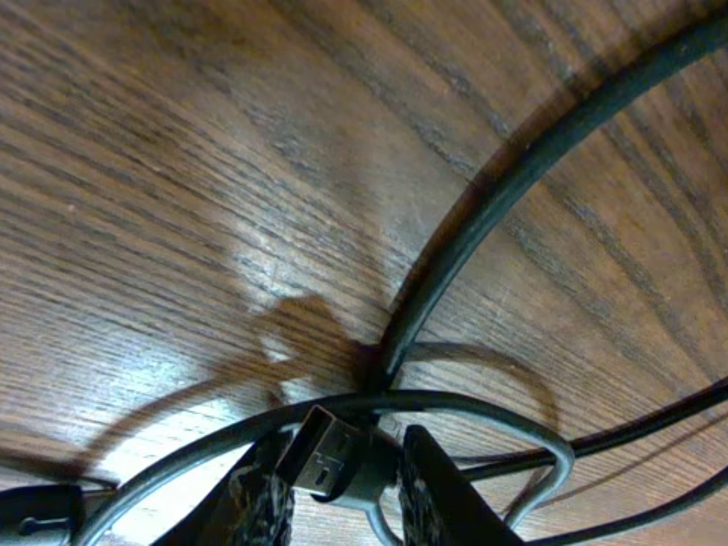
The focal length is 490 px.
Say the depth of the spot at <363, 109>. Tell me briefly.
Relative to the camera, the spot at <363, 109> sits at a depth of 58 mm.

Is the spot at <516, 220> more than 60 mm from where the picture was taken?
yep

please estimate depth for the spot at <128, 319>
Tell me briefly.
The spot at <128, 319> appears at a camera distance of 69 mm.

